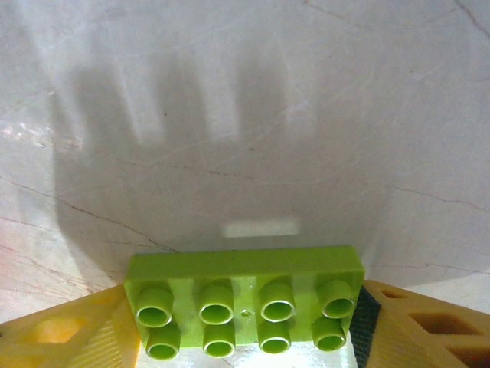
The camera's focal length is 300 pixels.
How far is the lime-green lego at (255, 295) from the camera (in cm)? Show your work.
Actual span ≈ 6.2 cm
Edge pixels: (129, 303), (359, 290)
Span in pixels = √((359 - 129)² + (303 - 290)²) = 230 px
Distance = focal length × actual span / span in pixels = 300 × 6.2 / 230 = 8.1 cm
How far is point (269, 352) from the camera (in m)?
0.091
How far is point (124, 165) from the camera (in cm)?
7.0
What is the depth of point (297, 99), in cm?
6.4
